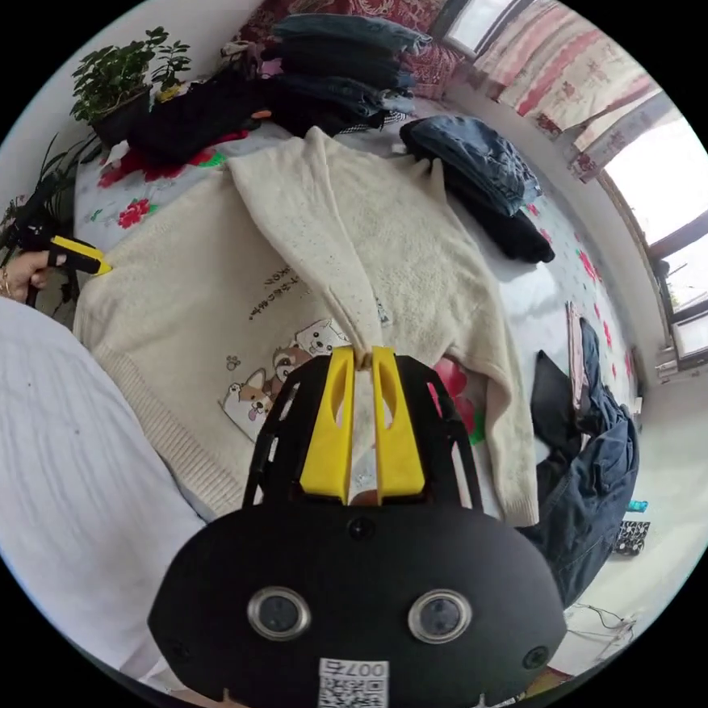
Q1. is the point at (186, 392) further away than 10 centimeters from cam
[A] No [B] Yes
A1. B

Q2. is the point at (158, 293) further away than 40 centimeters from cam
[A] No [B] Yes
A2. A

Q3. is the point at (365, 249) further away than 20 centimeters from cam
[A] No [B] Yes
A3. B

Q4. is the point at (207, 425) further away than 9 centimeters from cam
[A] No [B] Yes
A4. B

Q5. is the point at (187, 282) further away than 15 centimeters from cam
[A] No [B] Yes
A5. B

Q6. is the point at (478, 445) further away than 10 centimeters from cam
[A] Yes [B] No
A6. A

